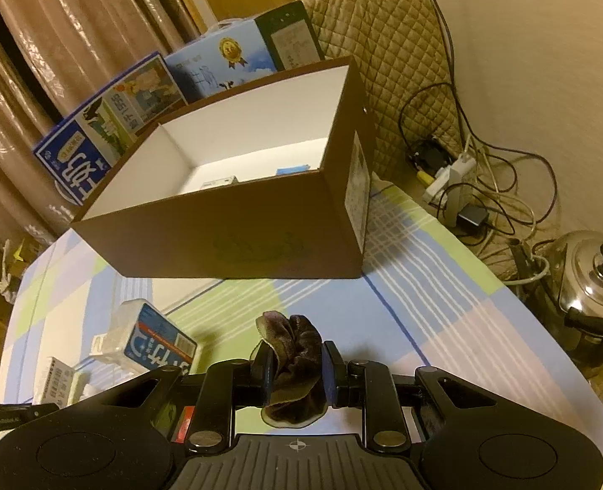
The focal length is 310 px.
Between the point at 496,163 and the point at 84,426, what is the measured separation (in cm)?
77.2

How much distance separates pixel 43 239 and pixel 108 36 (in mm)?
1001

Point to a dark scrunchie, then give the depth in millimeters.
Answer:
[294,360], 118 millimeters

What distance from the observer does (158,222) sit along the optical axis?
229mm

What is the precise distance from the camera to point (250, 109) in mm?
363

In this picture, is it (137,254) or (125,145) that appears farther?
(125,145)

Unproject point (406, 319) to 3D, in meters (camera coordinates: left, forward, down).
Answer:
(-0.070, 0.196, 0.048)

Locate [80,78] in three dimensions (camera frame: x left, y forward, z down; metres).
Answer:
(0.865, 0.891, -0.690)

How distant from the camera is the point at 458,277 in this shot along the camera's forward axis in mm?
201

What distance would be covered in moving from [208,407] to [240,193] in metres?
0.14

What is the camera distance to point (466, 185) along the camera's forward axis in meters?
0.49

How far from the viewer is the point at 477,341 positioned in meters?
0.17

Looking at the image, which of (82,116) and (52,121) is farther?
(52,121)

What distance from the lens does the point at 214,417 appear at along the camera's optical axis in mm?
61

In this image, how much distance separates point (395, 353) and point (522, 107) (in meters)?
0.53

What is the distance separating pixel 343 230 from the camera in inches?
7.69

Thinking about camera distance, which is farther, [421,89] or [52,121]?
[52,121]

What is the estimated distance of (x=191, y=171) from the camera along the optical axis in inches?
17.88
